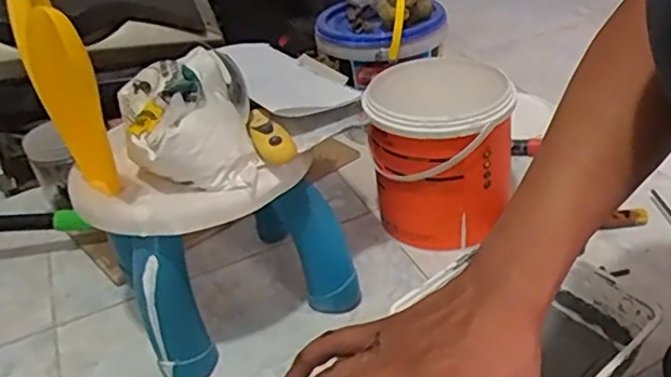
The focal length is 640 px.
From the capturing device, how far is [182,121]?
22.77 inches

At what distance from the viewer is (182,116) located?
58.2 cm

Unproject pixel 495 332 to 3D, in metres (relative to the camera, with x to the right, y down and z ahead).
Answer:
(0.093, 0.083, 0.365)

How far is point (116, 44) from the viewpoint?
1.014 meters

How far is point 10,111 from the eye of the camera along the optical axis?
3.380ft

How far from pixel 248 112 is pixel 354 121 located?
0.105m

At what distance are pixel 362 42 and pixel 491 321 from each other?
2.100 ft

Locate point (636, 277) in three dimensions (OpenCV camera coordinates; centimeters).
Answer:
(36.0, 10.7, 72.5)

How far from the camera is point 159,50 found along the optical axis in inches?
41.58

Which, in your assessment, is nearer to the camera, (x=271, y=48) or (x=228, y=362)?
(x=228, y=362)

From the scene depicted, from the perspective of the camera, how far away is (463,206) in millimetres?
761

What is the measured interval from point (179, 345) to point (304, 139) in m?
0.229

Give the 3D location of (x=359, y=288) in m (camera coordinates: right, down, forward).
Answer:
(0.031, 0.112, 0.735)

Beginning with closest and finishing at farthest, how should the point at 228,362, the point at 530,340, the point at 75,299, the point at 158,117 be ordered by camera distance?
the point at 530,340
the point at 158,117
the point at 228,362
the point at 75,299

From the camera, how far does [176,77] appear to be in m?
0.616

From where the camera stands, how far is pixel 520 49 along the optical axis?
124.3 cm

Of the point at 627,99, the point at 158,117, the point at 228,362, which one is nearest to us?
the point at 627,99

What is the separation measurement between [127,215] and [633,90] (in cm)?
43.1

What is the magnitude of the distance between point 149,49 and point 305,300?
0.511 m

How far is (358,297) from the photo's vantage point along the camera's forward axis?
2.413 feet

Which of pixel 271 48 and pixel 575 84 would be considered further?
pixel 271 48

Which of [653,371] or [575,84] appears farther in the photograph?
[653,371]

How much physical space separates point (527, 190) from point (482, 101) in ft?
1.073
